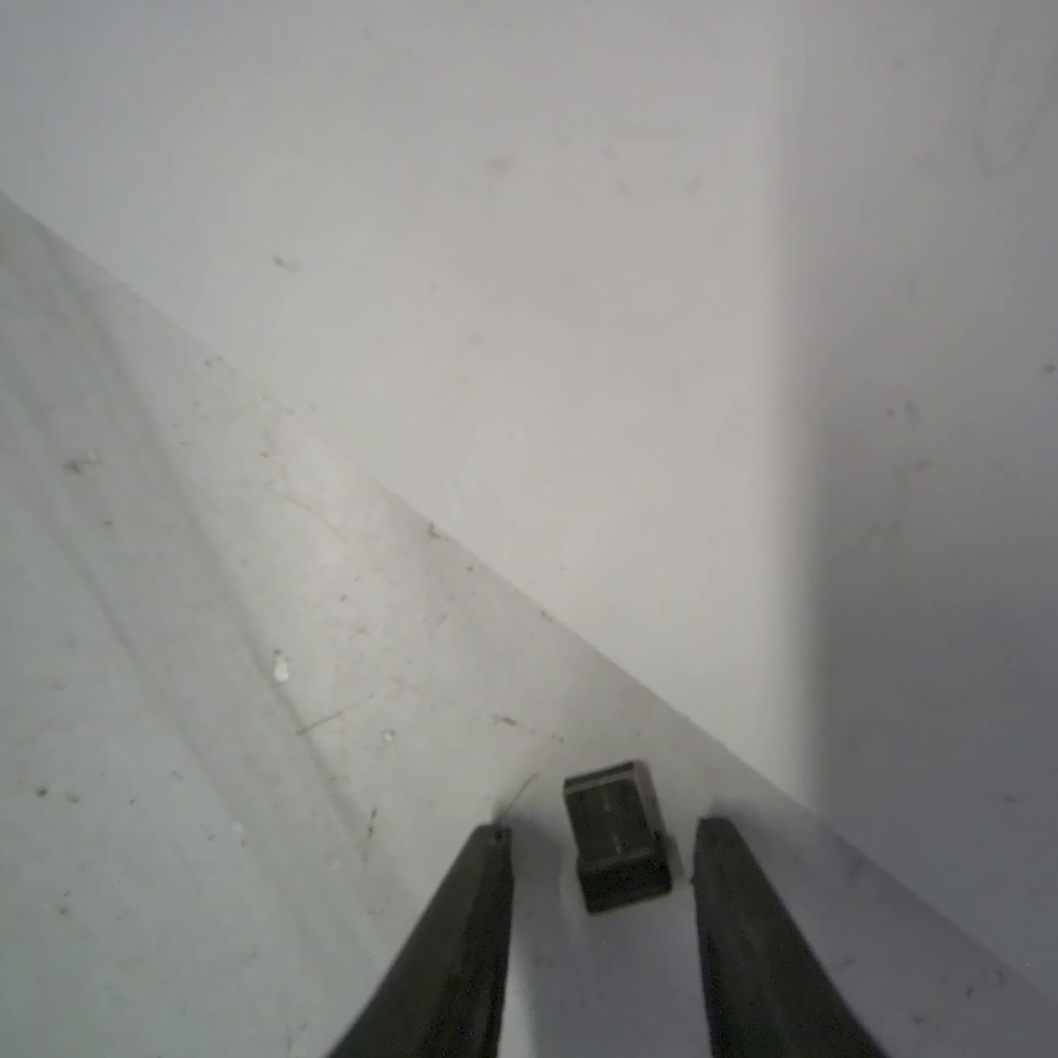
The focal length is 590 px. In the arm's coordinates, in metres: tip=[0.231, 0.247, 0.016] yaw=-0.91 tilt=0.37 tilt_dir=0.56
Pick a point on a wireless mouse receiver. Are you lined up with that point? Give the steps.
Wireless mouse receiver: at (620, 838)
Spot straight below the gripper: (601, 854)
Offset right in the picture ≈ 0.003 m
Offset up in the picture ≈ 0.003 m
Picture right, in the arm's axes = (cos(yaw), sin(yaw)) = (cos(-0.91), sin(-0.91)) = (0.614, -0.790)
Picture up, in the arm's axes = (-sin(yaw), cos(yaw)) = (0.790, 0.614)
Move = offset right × picture right + offset up × picture up = 0.003 × (0.614, -0.790) + 0.003 × (0.790, 0.614) = (0.004, -0.001) m
New position = tip + move = (0.231, 0.247) + (0.004, -0.001) = (0.235, 0.246) m
Distance to move = √(0.004² + (-0.001)²) = 0.004 m
Lined up (within 0.02 m)? 0.004 < 0.02, so yes
